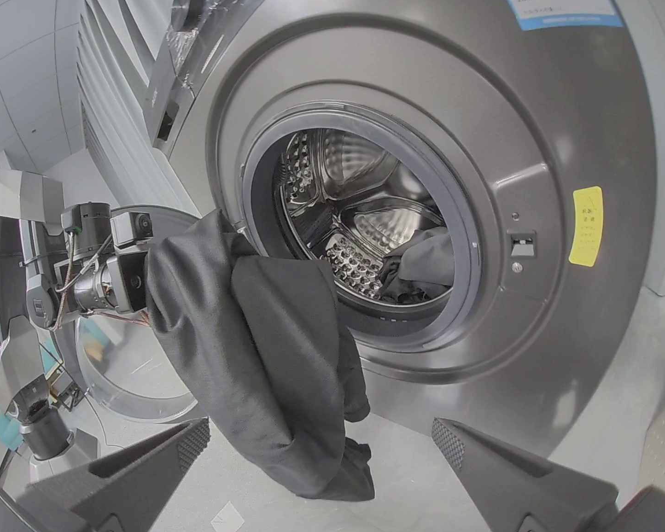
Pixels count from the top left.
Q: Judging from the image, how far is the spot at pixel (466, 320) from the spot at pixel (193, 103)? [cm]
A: About 40.9 centimeters apart.
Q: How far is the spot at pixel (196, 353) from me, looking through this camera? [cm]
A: Depth: 15.8 centimeters.
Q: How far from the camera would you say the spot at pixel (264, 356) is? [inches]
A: I'd say 6.6 inches.
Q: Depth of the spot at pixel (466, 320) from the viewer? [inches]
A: Close to 8.8 inches.
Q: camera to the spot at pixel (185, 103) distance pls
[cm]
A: The spot at pixel (185, 103) sits about 25.7 centimeters away.
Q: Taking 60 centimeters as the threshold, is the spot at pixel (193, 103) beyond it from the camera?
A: No
